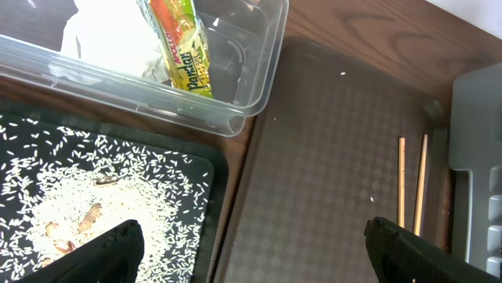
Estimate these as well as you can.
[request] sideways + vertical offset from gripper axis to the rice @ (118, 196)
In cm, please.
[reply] left 14.1 / down 9.6
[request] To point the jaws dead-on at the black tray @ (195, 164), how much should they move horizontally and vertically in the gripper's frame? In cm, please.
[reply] left 6.5 / down 8.0
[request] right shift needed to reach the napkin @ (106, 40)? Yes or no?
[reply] no
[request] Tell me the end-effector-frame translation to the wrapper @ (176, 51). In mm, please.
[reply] left 82 / up 39 / forward 215
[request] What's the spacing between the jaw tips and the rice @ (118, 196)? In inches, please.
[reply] 8.7
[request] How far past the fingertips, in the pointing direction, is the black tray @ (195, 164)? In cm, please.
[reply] 18.0
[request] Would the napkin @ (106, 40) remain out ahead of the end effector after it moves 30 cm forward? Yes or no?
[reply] no
